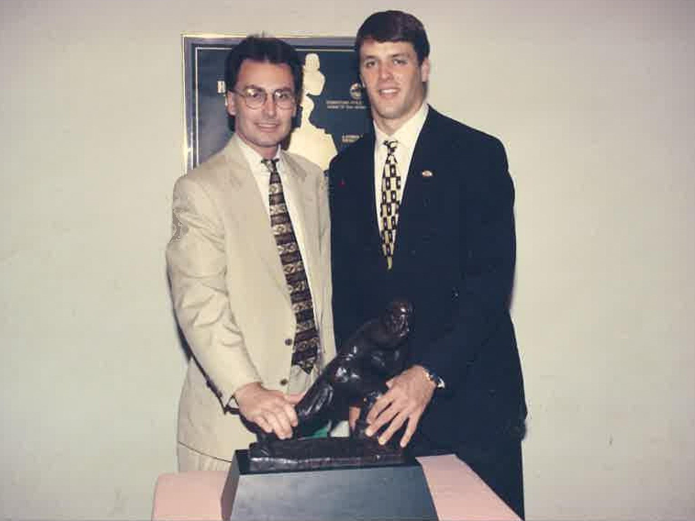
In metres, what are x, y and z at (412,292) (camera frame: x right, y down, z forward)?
(0.20, 0.10, 2.58)

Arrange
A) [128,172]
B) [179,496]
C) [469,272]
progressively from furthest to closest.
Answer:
1. [128,172]
2. [469,272]
3. [179,496]

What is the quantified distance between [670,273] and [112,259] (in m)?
2.51

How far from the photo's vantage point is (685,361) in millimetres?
3916

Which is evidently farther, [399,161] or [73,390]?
[73,390]

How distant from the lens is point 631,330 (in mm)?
3877

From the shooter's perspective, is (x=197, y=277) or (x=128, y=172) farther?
(x=128, y=172)

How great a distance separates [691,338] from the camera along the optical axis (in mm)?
3912

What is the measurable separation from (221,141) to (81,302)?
91 centimetres

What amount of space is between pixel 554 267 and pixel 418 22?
1531 millimetres

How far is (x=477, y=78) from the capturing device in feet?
12.2

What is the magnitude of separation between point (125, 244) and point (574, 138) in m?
2.03

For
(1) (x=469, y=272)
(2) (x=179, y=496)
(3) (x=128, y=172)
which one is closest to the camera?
(2) (x=179, y=496)

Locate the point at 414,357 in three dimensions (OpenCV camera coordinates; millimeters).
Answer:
(202, 294, 2551)

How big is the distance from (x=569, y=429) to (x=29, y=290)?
2.47 meters

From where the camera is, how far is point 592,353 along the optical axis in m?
3.86

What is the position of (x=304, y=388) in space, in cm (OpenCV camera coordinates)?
(-14, 41, 271)

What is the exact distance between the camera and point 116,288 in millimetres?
3614

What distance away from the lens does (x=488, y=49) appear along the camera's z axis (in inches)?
146

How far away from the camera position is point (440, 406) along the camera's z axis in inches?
102

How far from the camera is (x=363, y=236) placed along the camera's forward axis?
106 inches

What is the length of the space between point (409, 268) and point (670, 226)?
1.84m

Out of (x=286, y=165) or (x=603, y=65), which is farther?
(x=603, y=65)
